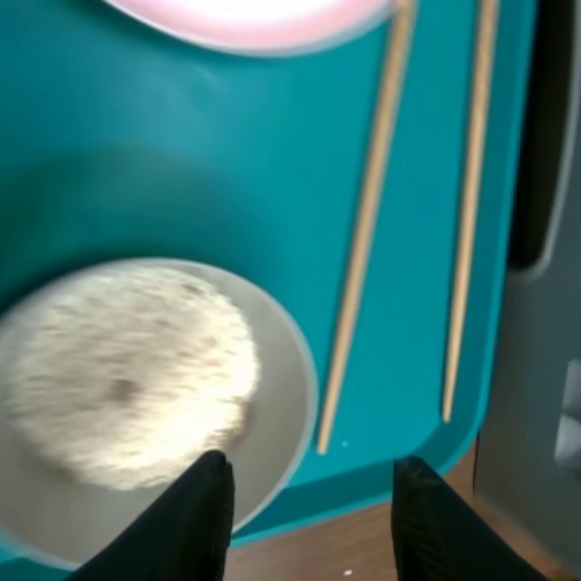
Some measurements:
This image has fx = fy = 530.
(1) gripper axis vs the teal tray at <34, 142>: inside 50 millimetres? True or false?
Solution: False
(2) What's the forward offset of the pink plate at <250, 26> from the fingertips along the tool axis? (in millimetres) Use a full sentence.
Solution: Measured along the approach axis, the fingertips are short of the pink plate at <250, 26> by 140 millimetres.
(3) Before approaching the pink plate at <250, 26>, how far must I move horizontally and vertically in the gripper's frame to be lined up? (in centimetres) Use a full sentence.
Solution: In the tool frame, pointing the fingers straight at the pink plate at <250, 26> calls for a shift of 2.3 centimetres to the left and 7.5 centimetres up.
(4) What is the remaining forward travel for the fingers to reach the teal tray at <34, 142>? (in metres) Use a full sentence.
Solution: Along the gripper's pointing direction, the teal tray at <34, 142> lies ahead of the fingertips by 0.119 metres.
